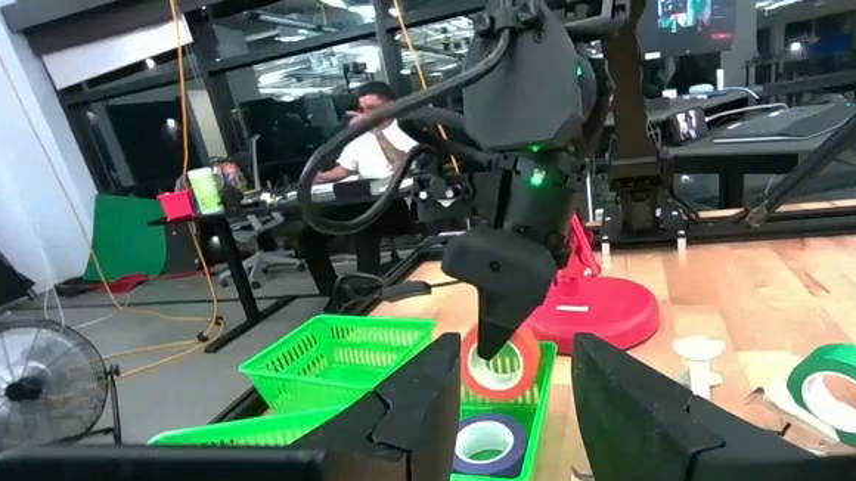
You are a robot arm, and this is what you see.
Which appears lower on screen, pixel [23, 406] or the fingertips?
pixel [23, 406]

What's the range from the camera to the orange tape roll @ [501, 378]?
35.4 cm

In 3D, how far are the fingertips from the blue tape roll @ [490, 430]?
25.9 cm

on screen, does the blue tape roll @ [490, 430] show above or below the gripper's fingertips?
below

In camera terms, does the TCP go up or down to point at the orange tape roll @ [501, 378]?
down

